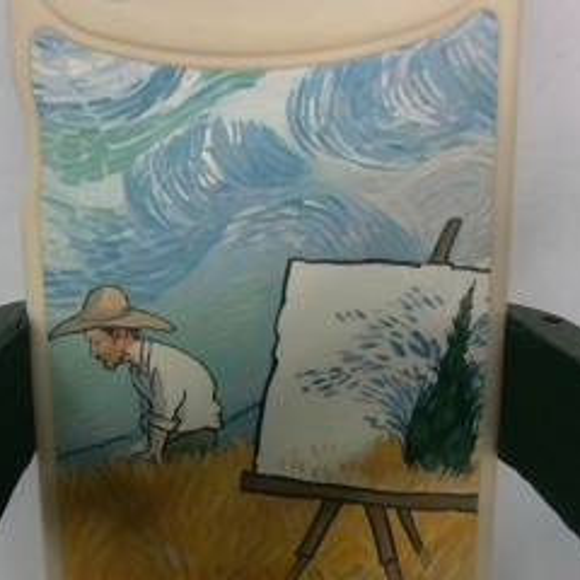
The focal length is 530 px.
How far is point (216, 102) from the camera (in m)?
0.07
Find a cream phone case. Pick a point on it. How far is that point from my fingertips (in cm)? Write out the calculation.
Where the fingertips would meet: pixel (262, 325), depth ≈ 11.4 cm
Cream phone case: pixel (271, 138), depth ≈ 7.2 cm
Forward = object depth − fingertip depth = 7.2 − 11.4 = -4.2 cm
Right of the fingertips ≈ -0.2 cm
Down from the fingertips ≈ -2.8 cm
Total distance = √(forward² + right² + down²) = √((-4.2)² + (-0.2)² + (-2.8)²) = 5.1 cm
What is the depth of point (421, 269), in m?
0.07
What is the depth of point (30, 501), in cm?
10.1
